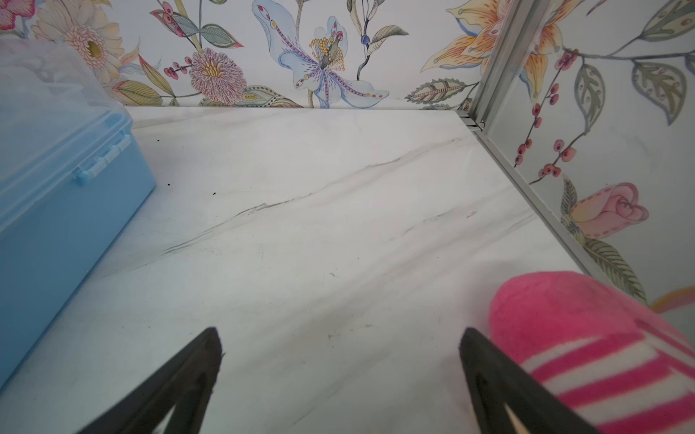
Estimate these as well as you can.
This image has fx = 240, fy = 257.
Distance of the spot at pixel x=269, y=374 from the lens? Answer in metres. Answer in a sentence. The distance between the lens and the spot at pixel x=269, y=374 is 0.152 m.
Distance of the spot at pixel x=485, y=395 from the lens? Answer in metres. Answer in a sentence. The distance between the lens and the spot at pixel x=485, y=395 is 0.081 m.
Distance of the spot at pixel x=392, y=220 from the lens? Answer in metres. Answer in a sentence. The distance between the lens and the spot at pixel x=392, y=220 is 0.243 m.
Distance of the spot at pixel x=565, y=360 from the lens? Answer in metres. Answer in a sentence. The distance between the lens and the spot at pixel x=565, y=360 is 0.113 m.
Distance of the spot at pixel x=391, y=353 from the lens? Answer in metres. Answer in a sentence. The distance between the lens and the spot at pixel x=391, y=353 is 0.162 m.
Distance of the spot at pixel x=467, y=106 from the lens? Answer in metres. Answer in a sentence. The distance between the lens and the spot at pixel x=467, y=106 is 0.455 m.
